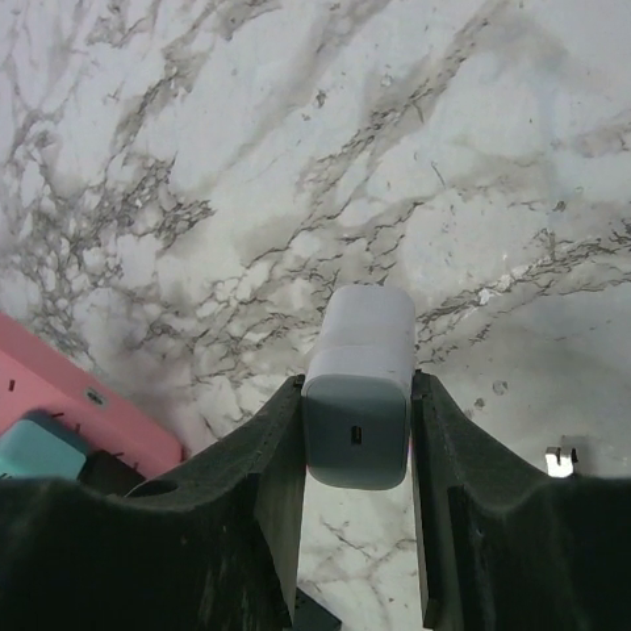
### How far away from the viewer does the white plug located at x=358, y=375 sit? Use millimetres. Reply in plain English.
The range from the camera to the white plug located at x=358, y=375 is 121 millimetres.

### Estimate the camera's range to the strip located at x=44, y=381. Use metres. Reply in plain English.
From where the picture was taken, the strip located at x=44, y=381 is about 0.284 metres away.

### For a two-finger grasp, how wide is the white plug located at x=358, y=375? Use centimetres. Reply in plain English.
The breadth of the white plug located at x=358, y=375 is about 2.6 centimetres.

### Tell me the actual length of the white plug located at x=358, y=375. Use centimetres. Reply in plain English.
At full length, the white plug located at x=358, y=375 measures close to 5.7 centimetres.

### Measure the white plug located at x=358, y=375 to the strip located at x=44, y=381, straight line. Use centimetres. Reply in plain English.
A string stretched from the white plug located at x=358, y=375 to the strip located at x=44, y=381 would measure 24.8 centimetres.

